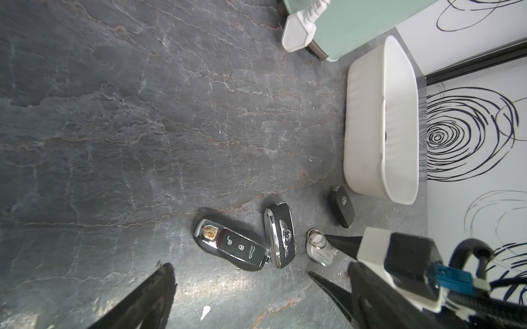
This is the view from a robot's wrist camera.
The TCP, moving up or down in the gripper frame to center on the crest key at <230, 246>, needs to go 4 centimetres down.
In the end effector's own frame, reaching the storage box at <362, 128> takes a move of 15 centimetres to the right, 1 centimetre up and 21 centimetres forward.
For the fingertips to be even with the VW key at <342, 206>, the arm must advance 15 centimetres.
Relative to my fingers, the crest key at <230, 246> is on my left.
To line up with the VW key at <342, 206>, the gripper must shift right.
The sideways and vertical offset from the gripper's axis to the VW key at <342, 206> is 12 centimetres to the right and 8 centimetres down.
